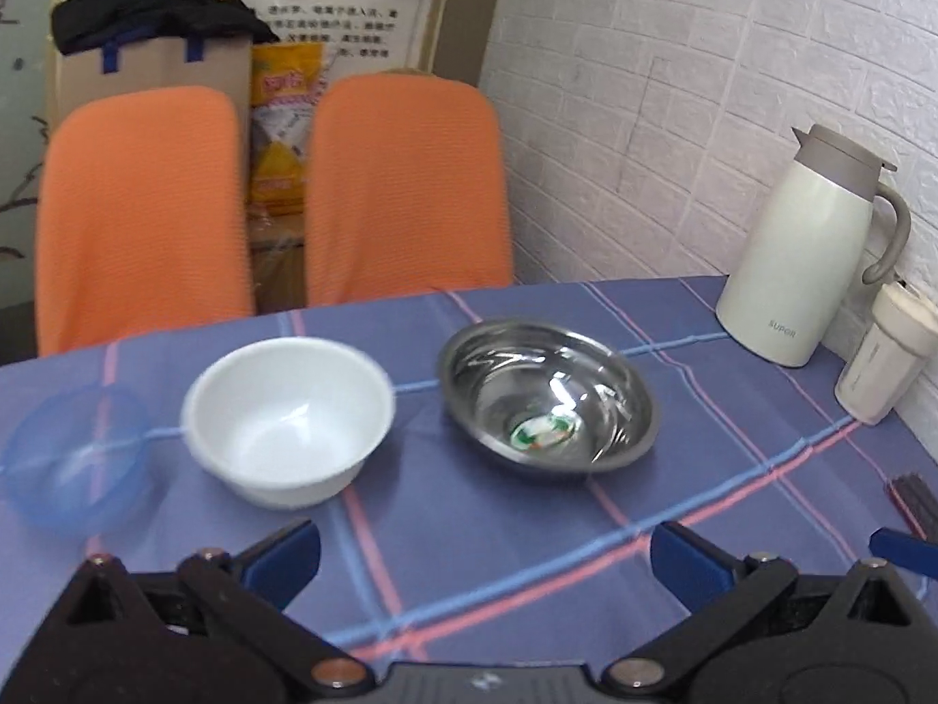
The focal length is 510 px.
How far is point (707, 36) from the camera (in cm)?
56.2
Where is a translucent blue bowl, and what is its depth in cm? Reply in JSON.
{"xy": [76, 459], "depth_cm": 23.9}
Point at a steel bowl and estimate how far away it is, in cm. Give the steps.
Position in the image: (546, 404)
Endpoints: (439, 381), (656, 417)
Apparent size = sqrt((656 - 439)**2 + (417 - 381)**2) = 220 px
Actual size ~ 13.8 cm
Depth = focal length * actual size / apparent size = 510 * 13.8 / 220 = 32.0 cm
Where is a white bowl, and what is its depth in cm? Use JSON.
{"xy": [287, 418], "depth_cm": 29.8}
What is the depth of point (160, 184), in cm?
57.5
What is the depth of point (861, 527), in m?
0.321
